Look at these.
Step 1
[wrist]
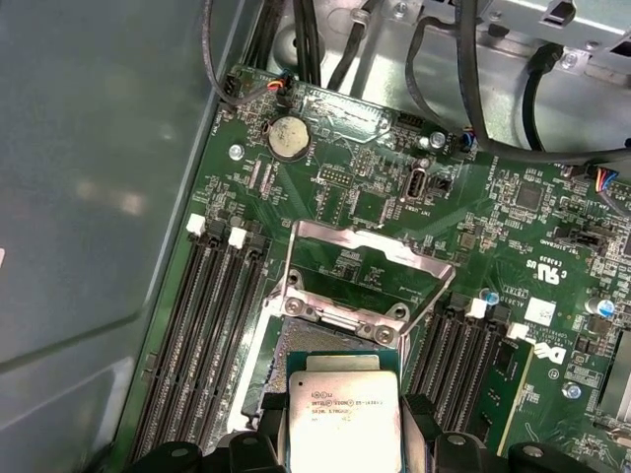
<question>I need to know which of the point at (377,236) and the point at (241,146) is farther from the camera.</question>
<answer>The point at (241,146).</answer>
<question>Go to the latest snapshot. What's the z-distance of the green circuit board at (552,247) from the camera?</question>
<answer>192 mm.</answer>
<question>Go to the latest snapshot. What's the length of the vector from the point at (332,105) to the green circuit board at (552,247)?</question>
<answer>131 mm.</answer>
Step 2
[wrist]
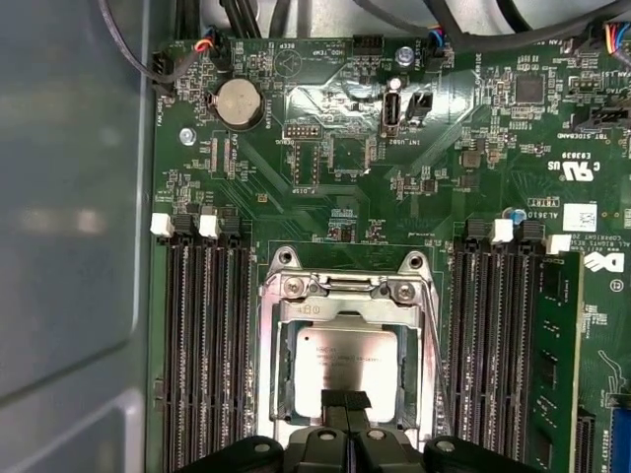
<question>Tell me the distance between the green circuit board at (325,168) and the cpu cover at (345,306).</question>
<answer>60 mm.</answer>
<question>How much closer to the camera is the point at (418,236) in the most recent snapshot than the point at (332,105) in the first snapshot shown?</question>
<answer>30 mm.</answer>
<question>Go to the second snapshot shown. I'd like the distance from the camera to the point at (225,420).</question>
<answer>174 mm.</answer>
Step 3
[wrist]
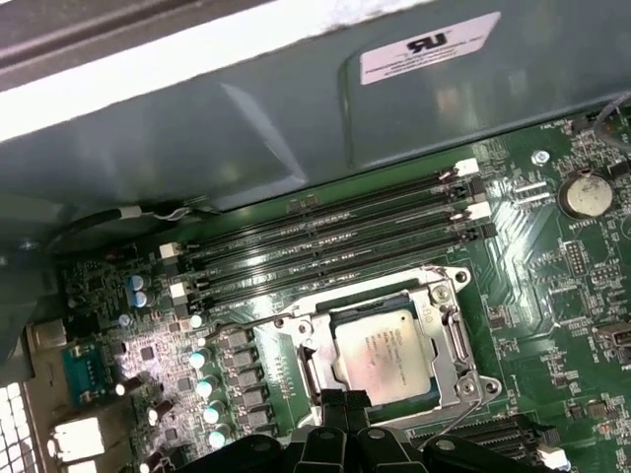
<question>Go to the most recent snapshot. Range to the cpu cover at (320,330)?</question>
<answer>192 mm.</answer>
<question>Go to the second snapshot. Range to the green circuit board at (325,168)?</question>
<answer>169 mm.</answer>
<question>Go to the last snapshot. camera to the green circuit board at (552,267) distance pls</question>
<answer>188 mm.</answer>
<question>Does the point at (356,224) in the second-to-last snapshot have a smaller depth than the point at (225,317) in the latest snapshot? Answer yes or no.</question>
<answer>Yes.</answer>
